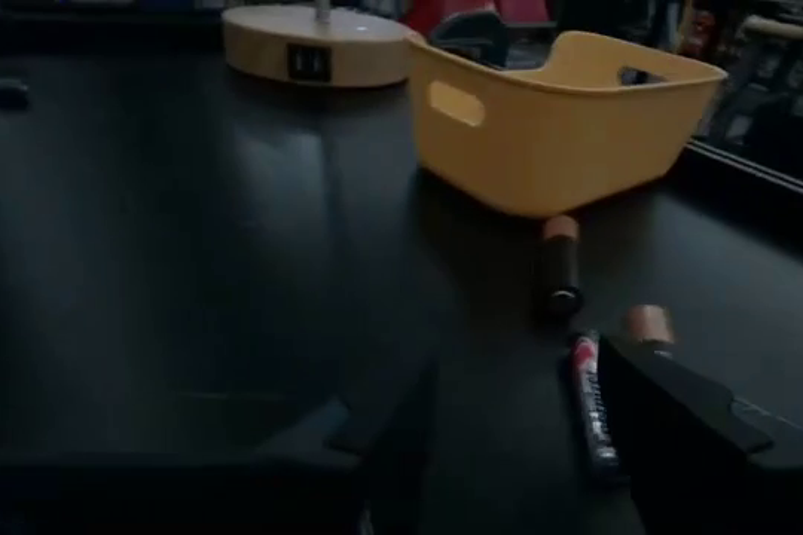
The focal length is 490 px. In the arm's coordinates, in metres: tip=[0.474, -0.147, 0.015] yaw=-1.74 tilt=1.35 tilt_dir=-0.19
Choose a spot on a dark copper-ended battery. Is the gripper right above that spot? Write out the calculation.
Dark copper-ended battery: at (558, 296)
Going straight down, the gripper lands at: (498, 424)
Offset right in the picture ≈ 0.020 m
Offset up in the picture ≈ 0.044 m
Picture right, in the arm's axes = (cos(yaw), sin(yaw)) = (cos(-1.74), sin(-1.74)) = (-0.168, -0.986)
Picture up, in the arm's axes = (-sin(yaw), cos(yaw)) = (0.986, -0.168)
Move = offset right × picture right + offset up × picture up = 0.020 × (-0.168, -0.986) + 0.044 × (0.986, -0.168) = (0.040, -0.027) m
New position = tip + move = (0.474, -0.147) + (0.040, -0.027) = (0.514, -0.174) m
Length of the move = √(0.040² + (-0.027)²) = 0.048 m
Lined up (within 0.02 m)? 0.048 ≥ 0.02, so no
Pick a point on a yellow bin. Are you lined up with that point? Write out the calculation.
Yellow bin: at (544, 138)
Going straight down, the gripper lands at: (498, 424)
Offset right in the picture ≈ 0.014 m
Offset up in the picture ≈ 0.094 m
Picture right, in the arm's axes = (cos(yaw), sin(yaw)) = (cos(-1.74), sin(-1.74)) = (-0.168, -0.986)
Picture up, in the arm's axes = (-sin(yaw), cos(yaw)) = (0.986, -0.168)
Move = offset right × picture right + offset up × picture up = 0.014 × (-0.168, -0.986) + 0.094 × (0.986, -0.168) = (0.090, -0.030) m
New position = tip + move = (0.474, -0.147) + (0.090, -0.030) = (0.564, -0.177) m
Length of the move = √(0.090² + (-0.030)²) = 0.095 m
Lined up (within 0.02 m)? 0.095 ≥ 0.02, so no
